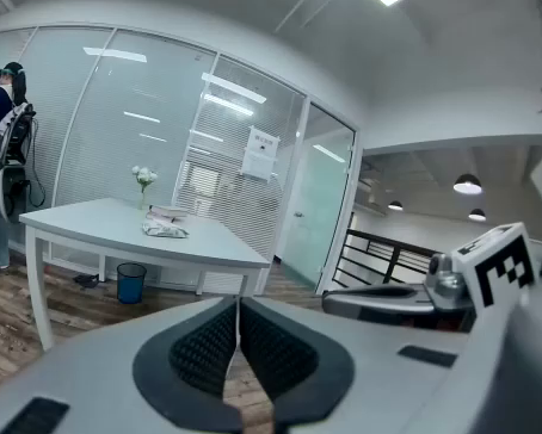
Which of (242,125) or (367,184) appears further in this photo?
(367,184)

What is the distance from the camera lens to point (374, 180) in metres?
3.621

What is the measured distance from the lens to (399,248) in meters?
2.019

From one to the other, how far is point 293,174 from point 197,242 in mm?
1488

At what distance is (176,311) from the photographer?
0.079 metres

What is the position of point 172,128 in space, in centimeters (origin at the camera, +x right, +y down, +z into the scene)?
(-84.8, -79.5, 132.8)

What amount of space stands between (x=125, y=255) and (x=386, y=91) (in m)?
3.672

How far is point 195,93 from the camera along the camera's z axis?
1.367 metres

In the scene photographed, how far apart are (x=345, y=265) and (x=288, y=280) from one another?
99.7 centimetres

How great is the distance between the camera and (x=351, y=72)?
91.41 inches

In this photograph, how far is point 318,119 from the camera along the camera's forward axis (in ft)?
7.247

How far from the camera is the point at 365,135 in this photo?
2.582 meters

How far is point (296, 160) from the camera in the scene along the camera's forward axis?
199.5cm

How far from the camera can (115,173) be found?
1.147 metres

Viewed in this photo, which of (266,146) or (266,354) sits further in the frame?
(266,146)

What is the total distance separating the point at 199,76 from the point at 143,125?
72.9cm

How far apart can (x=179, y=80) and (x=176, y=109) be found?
30.7cm

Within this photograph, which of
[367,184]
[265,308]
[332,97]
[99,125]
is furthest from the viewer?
[367,184]

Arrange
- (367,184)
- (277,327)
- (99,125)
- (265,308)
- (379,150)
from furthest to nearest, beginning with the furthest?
(367,184), (379,150), (99,125), (265,308), (277,327)

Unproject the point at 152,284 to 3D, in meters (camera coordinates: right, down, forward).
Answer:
(-1.122, 0.677, 1.452)

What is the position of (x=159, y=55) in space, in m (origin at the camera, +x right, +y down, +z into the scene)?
(-0.992, -1.558, 1.127)

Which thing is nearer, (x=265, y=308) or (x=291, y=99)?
(x=265, y=308)

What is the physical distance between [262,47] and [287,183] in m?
1.652
